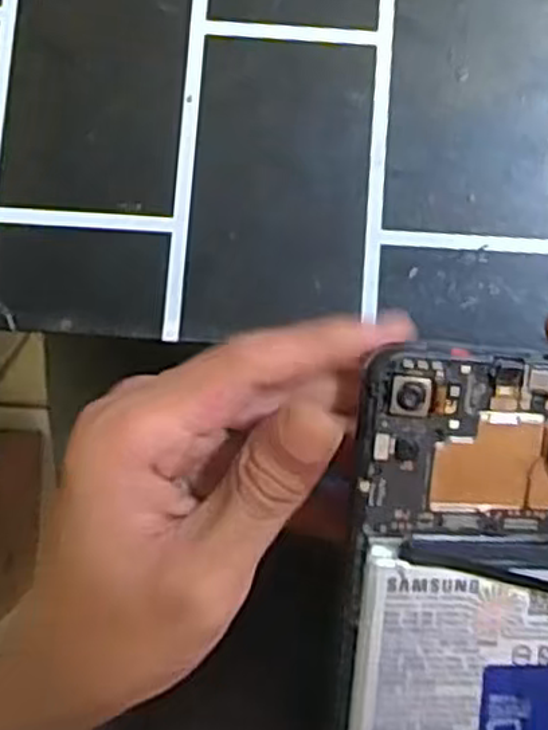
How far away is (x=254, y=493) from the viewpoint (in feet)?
0.748

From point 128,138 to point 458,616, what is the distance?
19.4 cm

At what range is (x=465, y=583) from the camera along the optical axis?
23.5 centimetres

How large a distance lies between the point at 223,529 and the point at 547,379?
0.092 metres

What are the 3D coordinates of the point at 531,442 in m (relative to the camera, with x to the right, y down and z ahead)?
(0.069, 0.020, 0.228)

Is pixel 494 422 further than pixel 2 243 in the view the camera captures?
No

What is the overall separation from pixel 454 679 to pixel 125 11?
0.246 m

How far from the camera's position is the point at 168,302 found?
312 millimetres

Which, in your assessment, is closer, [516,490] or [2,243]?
[516,490]

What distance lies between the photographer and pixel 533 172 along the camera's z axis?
0.302 m

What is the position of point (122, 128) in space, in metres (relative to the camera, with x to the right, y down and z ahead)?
(-0.055, -0.087, 0.308)

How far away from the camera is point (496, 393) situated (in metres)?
0.224

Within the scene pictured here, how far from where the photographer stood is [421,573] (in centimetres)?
23.4

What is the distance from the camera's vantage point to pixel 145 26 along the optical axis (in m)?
0.306

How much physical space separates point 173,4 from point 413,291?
0.140m

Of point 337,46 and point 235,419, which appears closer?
point 235,419

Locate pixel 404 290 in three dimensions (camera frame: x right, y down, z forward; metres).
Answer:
(0.048, -0.027, 0.307)

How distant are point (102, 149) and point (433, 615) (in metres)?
0.191

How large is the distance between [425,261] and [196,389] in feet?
0.388

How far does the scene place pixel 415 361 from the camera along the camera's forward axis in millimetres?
220

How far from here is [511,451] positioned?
228 mm
